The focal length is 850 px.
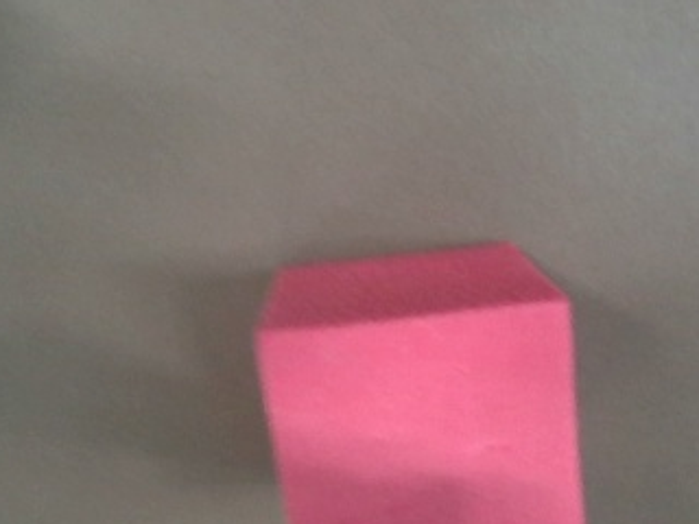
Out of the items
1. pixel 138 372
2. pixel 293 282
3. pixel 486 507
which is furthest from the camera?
pixel 138 372

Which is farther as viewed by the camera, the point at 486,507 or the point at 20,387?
the point at 20,387

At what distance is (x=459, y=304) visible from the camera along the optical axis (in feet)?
0.54

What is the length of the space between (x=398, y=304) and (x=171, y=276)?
73 millimetres

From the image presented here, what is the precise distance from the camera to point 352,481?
0.541 feet

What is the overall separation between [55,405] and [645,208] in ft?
0.53

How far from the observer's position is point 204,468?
0.23 m

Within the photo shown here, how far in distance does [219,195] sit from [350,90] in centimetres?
4.2

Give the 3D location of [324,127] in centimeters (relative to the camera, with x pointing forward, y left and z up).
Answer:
(21.0, 0.6, 3.3)

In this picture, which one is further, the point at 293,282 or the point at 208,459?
the point at 208,459

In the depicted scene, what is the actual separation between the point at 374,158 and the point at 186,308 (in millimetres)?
62

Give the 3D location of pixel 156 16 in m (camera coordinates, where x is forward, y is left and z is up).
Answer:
(0.205, 0.046, 0.059)

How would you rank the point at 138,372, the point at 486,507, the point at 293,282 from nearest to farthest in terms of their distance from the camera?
the point at 486,507 → the point at 293,282 → the point at 138,372

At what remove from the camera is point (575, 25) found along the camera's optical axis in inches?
8.06

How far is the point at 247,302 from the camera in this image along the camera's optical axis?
0.719ft

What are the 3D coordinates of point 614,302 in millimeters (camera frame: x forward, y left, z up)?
(218, -69, -11)

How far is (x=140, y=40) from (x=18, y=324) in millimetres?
79

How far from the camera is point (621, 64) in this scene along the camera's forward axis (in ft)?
0.68

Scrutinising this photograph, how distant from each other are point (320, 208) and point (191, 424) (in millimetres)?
68

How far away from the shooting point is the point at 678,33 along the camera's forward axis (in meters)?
0.20

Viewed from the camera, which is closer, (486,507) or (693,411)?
(486,507)

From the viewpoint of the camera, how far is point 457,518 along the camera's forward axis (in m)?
0.17

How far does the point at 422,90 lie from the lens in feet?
0.68
